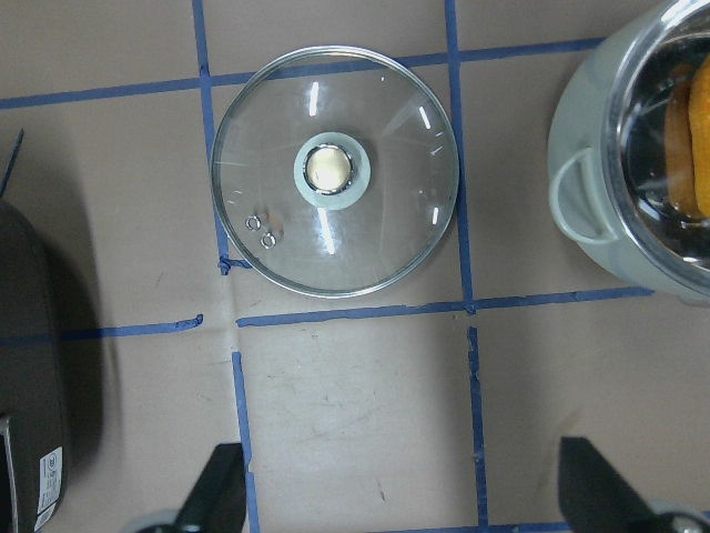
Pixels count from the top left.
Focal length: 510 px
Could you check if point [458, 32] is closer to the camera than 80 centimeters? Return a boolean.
True

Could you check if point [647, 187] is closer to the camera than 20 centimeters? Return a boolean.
False

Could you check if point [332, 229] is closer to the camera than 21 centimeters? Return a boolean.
False

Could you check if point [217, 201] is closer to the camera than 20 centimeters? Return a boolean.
False

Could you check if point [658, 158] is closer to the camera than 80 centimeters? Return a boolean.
True

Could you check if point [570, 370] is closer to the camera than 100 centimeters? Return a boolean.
True

